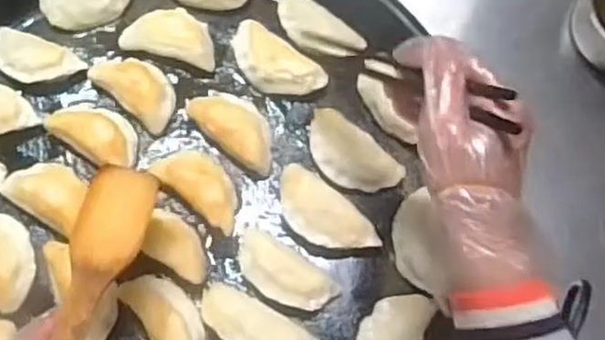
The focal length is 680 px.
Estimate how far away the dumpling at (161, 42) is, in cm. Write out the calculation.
Endpoints: (118, 37), (216, 63)
Physical span ~ 10.0 cm
Span in pixels = sqrt((216 - 118)**2 + (63 - 37)**2) = 101 px
Distance from the camera = focal length * physical span / span in pixels = 680 * 10.0 / 101 = 67.3 cm
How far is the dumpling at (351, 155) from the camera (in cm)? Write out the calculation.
Endpoints: (311, 118), (401, 181)
Physical span ~ 9.8 cm
Span in pixels = sqrt((401 - 311)**2 + (181 - 118)**2) = 110 px
Distance from the camera = focal length * physical span / span in pixels = 680 * 9.8 / 110 = 60.6 cm
